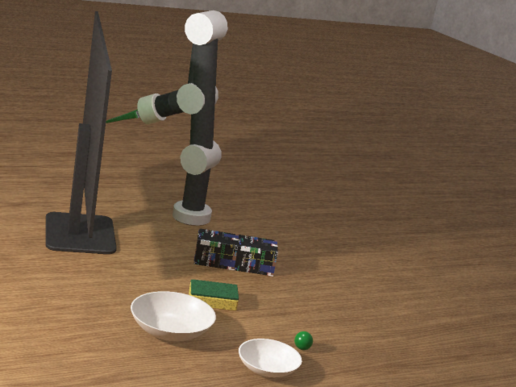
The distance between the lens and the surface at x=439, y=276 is 2.5m.
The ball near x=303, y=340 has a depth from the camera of 2.0m.
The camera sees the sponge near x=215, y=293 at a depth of 2.1m.
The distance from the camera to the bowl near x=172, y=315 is 2.0m.
